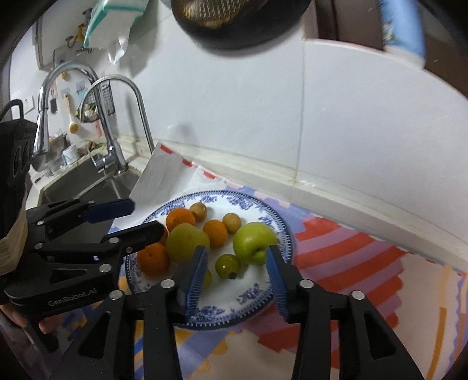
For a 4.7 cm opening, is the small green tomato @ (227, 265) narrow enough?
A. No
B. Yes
B. Yes

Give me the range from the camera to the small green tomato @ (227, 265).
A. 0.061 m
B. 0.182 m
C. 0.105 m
B. 0.182 m

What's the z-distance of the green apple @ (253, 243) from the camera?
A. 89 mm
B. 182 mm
B. 182 mm

